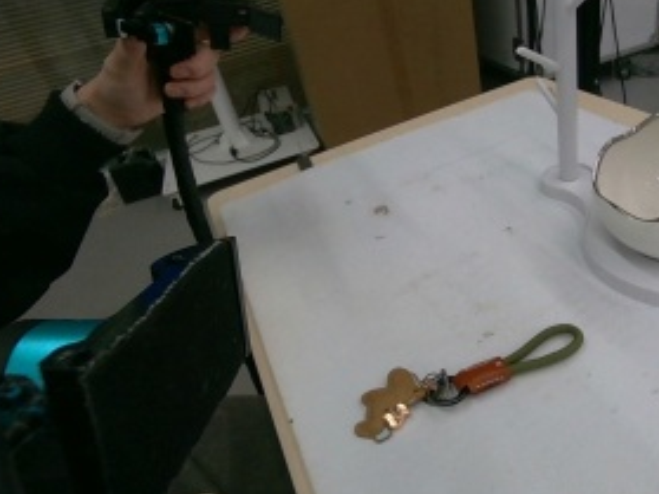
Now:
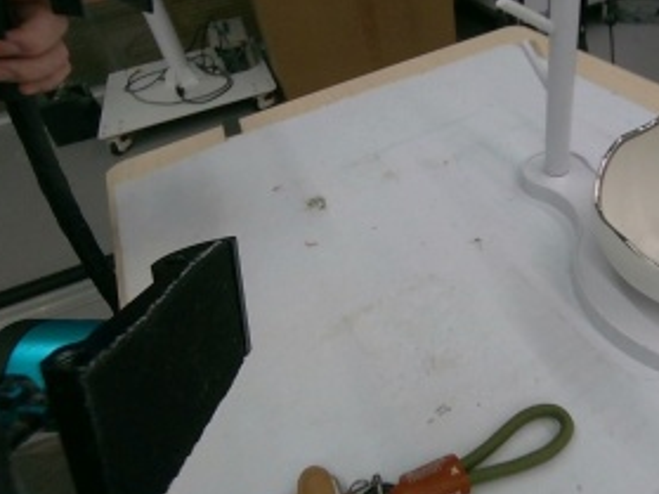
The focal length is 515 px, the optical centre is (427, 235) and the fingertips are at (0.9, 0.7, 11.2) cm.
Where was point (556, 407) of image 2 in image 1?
[571, 326]
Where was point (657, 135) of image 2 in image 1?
[638, 139]
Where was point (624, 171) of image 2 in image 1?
[615, 165]
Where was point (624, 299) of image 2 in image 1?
[621, 257]
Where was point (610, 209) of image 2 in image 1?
[606, 190]
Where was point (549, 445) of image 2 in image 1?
[566, 347]
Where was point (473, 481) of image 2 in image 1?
[512, 371]
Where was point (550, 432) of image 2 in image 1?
[566, 341]
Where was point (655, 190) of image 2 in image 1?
[641, 180]
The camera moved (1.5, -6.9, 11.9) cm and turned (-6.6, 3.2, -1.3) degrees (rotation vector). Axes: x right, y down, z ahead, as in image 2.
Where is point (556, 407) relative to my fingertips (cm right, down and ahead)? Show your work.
In image 1: (571, 326)
Lens distortion: small
With the camera's turn undone = (571, 326) rotated by (6.6, -3.2, 1.3) degrees = (537, 268)
Parallax in y = 268 - 407 = -139 px
Pixels from centre = 268 - 235 = 33 px
Depth = (focal length * move down - pixels from centre * move ahead) / parallax = (515 * (-6.9) - 33 * 11.9) / (-139) = (-3553.5 - 392.7) / (-139) = -3946.2 / (-139) = 28.4 cm
Right of the camera = (x - centre x) * depth / focal length = (556 - 427) * 28.4 / 515 = 7.1 cm
Down from the camera = (y - centre y) * depth / focal length = (407 - 235) * 28.4 / 515 = 9.5 cm
From the fingertips = (right, down, depth) - fingertips = (7.1, 9.5, 28.4) - (0.9, 0.7, 11.2) = (6.2, 8.8, 17.2) cm
Is that point where the fingertips would close? no
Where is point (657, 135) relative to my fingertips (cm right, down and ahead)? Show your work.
In image 1: (638, 139)
Lens distortion: small
With the camera's turn undone = (638, 139) rotated by (6.6, -3.2, 1.3) degrees = (613, 83)
Parallax in y = 83 - 135 = -52 px
Pixels from centre = 83 - 235 = -152 px
Depth = (focal length * move down - pixels from centre * move ahead) / parallax = (515 * (-6.9) - (-152) * 11.9) / (-52) = (-3553.5 - (-1808.8)) / (-52) = -1744.7 / (-52) = 33.6 cm
Right of the camera = (x - centre x) * depth / focal length = (657 - 427) * 33.6 / 515 = 15.0 cm
Down from the camera = (y - centre y) * depth / focal length = (135 - 235) * 33.6 / 515 = -6.5 cm
From the fingertips = (right, down, depth) - fingertips = (15.0, -6.5, 33.6) - (0.9, 0.7, 11.2) = (14.1, -7.2, 22.4) cm
Is that point where the fingertips would close? no
